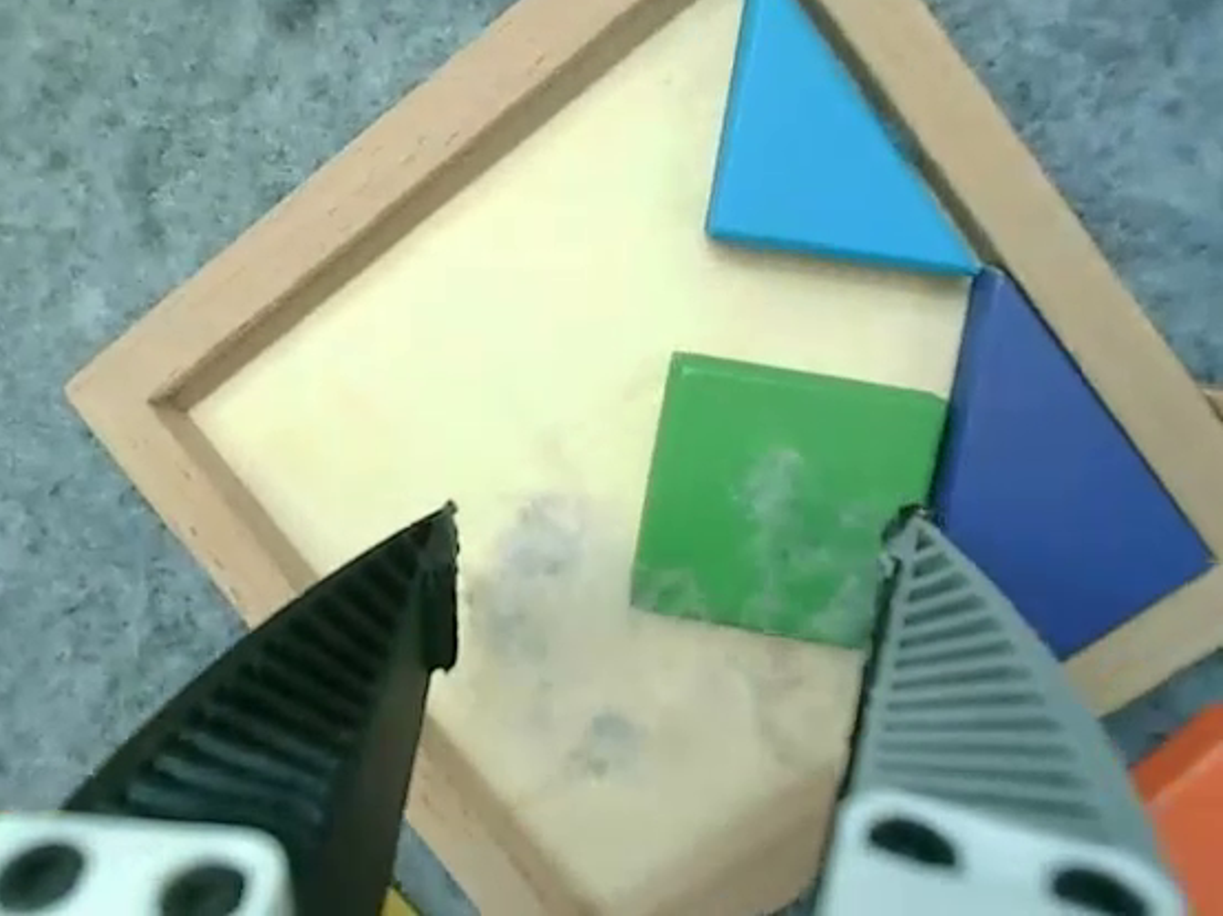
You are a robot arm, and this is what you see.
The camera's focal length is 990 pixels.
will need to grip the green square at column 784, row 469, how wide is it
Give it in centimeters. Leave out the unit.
3.0
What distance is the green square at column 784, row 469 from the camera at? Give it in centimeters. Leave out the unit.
12.6
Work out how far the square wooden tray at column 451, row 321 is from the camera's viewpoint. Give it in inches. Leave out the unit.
5.3
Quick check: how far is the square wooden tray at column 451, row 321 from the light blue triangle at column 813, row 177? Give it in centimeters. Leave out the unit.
4.9
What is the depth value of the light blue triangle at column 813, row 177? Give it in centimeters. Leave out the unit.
12.0
